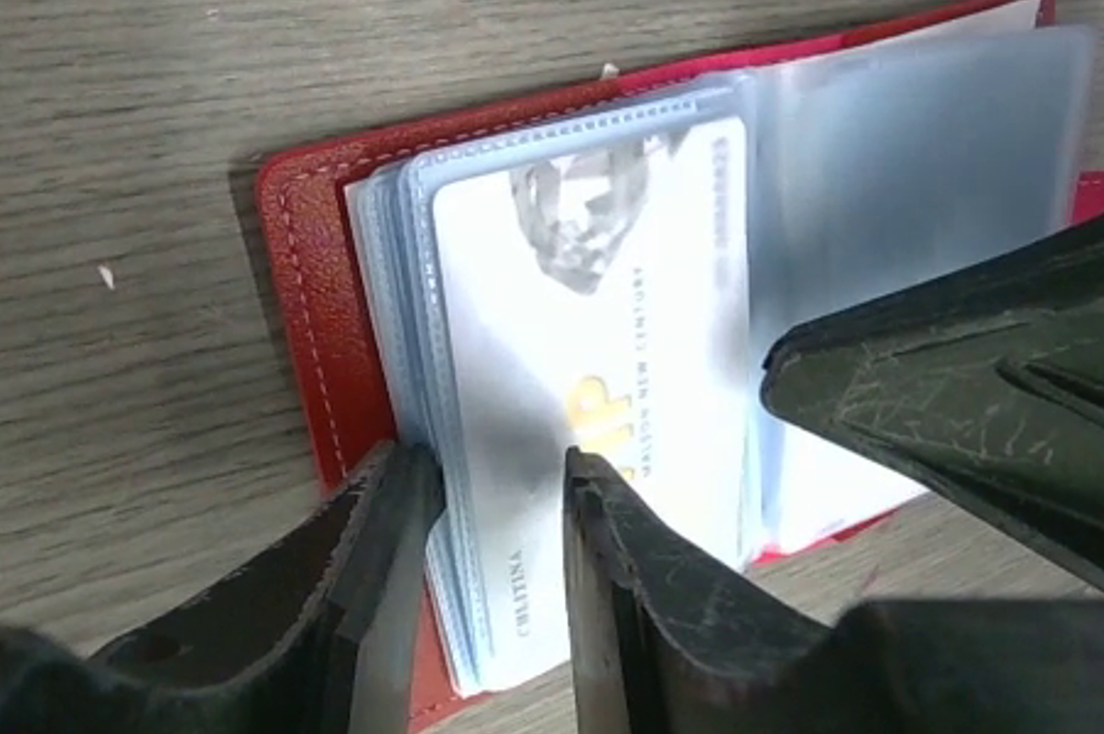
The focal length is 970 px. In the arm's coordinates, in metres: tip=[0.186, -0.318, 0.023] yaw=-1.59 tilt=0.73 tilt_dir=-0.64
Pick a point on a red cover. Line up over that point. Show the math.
Red cover: pixel (302, 182)
Where the gripper would land: (487, 475)
Error right in the picture ≈ -0.025 m
Error up in the picture ≈ 0.046 m
Picture right, in the arm's axes = (cos(yaw), sin(yaw)) = (cos(-1.59), sin(-1.59)) = (-0.019, -1.000)
Picture up, in the arm's axes = (-sin(yaw), cos(yaw)) = (1.000, -0.019)
Move = error right * picture right + error up * picture up = -0.025 * (-0.019, -1.000) + 0.046 * (1.000, -0.019) = (0.046, 0.024) m
Target = tip + move = (0.186, -0.318) + (0.046, 0.024) = (0.232, -0.294) m
Length of the move = sqrt(0.046^2 + 0.024^2) = 0.052 m
Lined up before the move (within 0.02 m)? 0.052 >= 0.02, so no
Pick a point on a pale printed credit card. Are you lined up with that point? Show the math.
Pale printed credit card: pixel (596, 260)
Where the gripper would land: (487, 475)
Error right in the picture ≈ 0.015 m
Error up in the picture ≈ 0.033 m
Picture right, in the arm's axes = (cos(yaw), sin(yaw)) = (cos(-1.59), sin(-1.59)) = (-0.019, -1.000)
Picture up, in the arm's axes = (-sin(yaw), cos(yaw)) = (1.000, -0.019)
Move = error right * picture right + error up * picture up = 0.015 * (-0.019, -1.000) + 0.033 * (1.000, -0.019) = (0.033, -0.016) m
Target = tip + move = (0.186, -0.318) + (0.033, -0.016) = (0.219, -0.334) m
Length of the move = sqrt(0.033^2 + (-0.016)^2) = 0.037 m
Lined up (within 0.02 m)? 0.037 >= 0.02, so no
